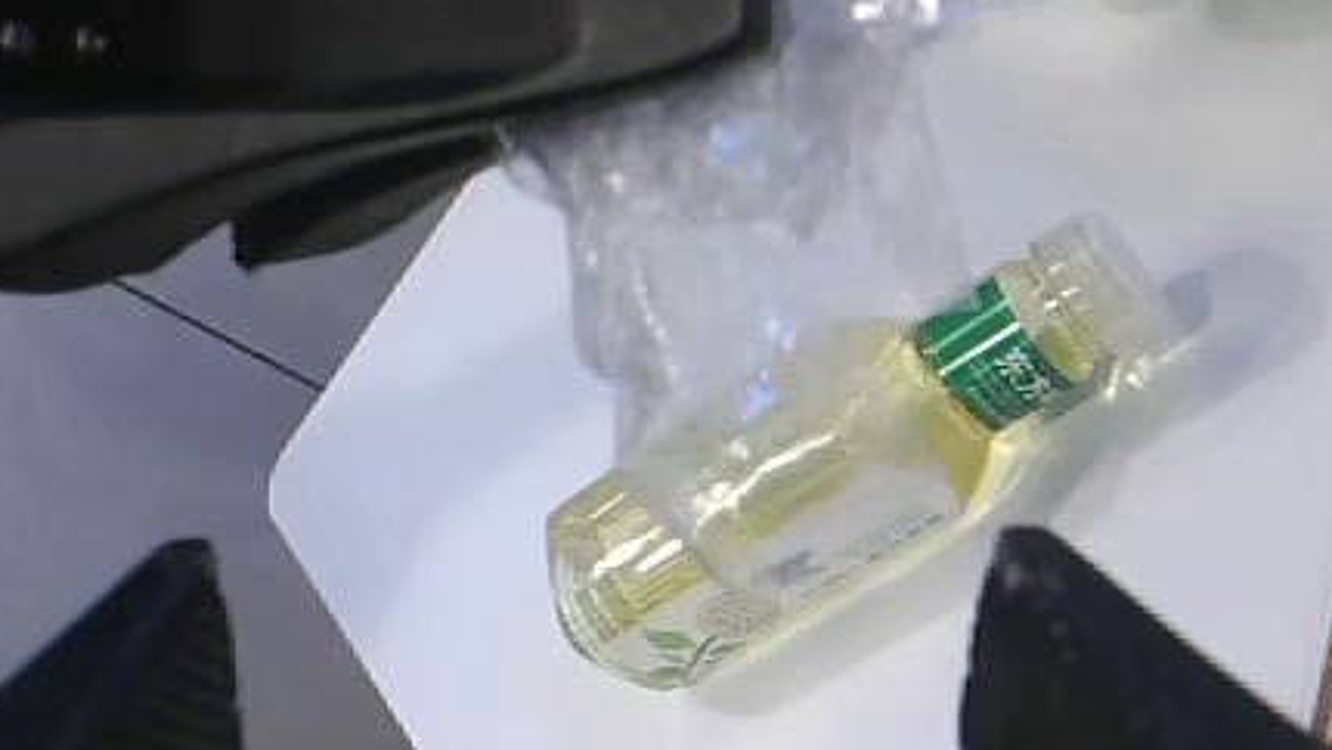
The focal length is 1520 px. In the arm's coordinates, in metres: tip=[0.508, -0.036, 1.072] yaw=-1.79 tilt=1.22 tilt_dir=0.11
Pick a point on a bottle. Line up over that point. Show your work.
Bottle: pixel (847, 506)
Where the gripper would land: below the picture
Offset right in the picture ≈ -0.126 m
Offset up in the picture ≈ 0.164 m
Picture right, in the arm's axes = (cos(yaw), sin(yaw)) = (cos(-1.79), sin(-1.79)) = (-0.217, -0.976)
Picture up, in the arm's axes = (-sin(yaw), cos(yaw)) = (0.976, -0.217)
Move = offset right * picture right + offset up * picture up = -0.126 * (-0.217, -0.976) + 0.164 * (0.976, -0.217) = (0.187, 0.087) m
New position = tip + move = (0.508, -0.036) + (0.187, 0.087) = (0.695, 0.051) m
Length of the move = sqrt(0.187^2 + 0.087^2) = 0.206 m
Lined up already (within 0.02 m)? 0.206 >= 0.02, so no
